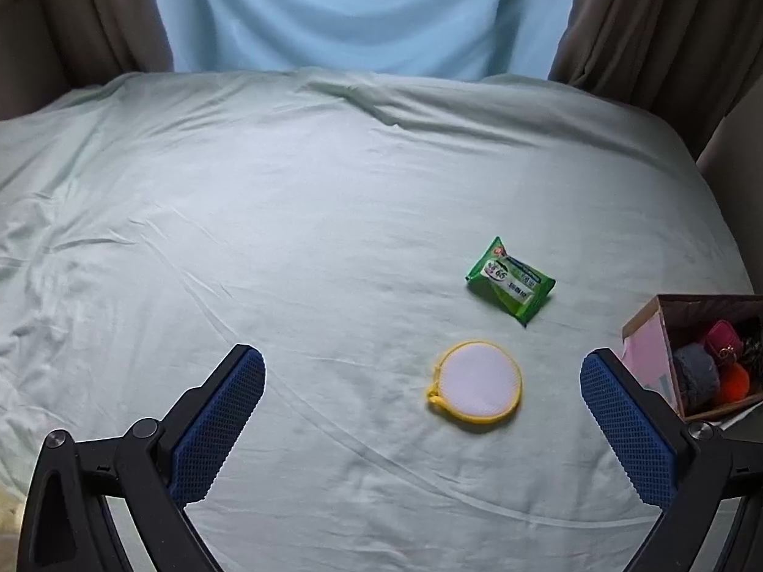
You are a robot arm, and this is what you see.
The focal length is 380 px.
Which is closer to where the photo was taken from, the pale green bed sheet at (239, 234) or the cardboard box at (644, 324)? The cardboard box
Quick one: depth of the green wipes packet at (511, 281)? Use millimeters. 467 mm
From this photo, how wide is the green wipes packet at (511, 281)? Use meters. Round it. 0.06 m
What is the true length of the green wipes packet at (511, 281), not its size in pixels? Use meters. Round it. 0.10 m
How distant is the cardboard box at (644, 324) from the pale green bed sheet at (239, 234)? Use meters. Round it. 0.57 m
